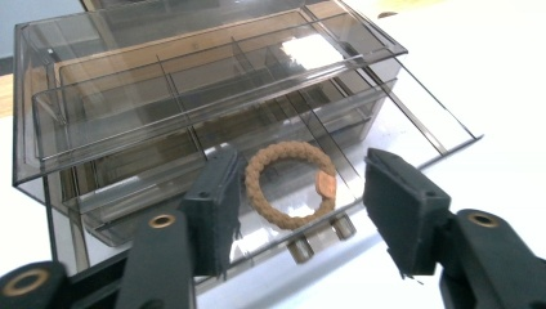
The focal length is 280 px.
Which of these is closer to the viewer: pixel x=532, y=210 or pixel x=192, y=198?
Pixel x=192, y=198.
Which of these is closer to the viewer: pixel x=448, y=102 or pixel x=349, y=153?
Pixel x=349, y=153.
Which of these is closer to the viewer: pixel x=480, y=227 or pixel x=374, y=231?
Pixel x=480, y=227.
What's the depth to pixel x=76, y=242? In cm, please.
Approx. 13.2 cm.
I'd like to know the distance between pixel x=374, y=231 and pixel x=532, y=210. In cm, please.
Approx. 14.7 cm.
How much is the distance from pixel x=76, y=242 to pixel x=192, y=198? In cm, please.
Approx. 9.7 cm.
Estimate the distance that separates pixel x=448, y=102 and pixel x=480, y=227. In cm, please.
Approx. 30.1 cm.
